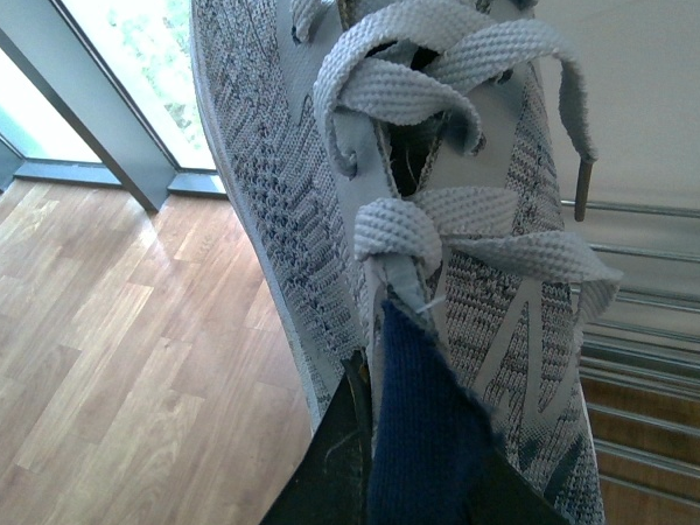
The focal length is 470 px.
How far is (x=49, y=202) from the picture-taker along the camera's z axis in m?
1.556

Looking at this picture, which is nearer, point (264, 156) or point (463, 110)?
point (463, 110)

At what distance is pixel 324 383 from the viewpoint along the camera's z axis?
0.348 ft

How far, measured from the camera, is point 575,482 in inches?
3.89

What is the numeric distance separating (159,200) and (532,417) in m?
1.411

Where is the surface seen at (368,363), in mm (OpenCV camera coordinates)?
(3, 17, 77)

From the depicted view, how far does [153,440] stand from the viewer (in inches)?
36.87

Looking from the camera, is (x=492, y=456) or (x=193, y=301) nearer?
(x=492, y=456)

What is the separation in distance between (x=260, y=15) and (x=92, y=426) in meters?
1.104

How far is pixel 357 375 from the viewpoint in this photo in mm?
77

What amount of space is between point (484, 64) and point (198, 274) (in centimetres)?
120.8

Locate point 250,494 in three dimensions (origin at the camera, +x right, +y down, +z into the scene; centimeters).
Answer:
(-18.0, 41.9, 83.3)

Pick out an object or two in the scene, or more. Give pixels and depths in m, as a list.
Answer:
- wood floor (107, 362): 1.085 m
- held sneaker (434, 151): 0.083 m

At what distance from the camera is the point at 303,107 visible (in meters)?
0.101

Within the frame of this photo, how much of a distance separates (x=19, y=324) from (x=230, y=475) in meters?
0.792

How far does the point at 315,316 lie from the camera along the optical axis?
4.15 inches

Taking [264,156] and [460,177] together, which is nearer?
[460,177]

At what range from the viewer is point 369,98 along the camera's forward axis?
7.4 centimetres
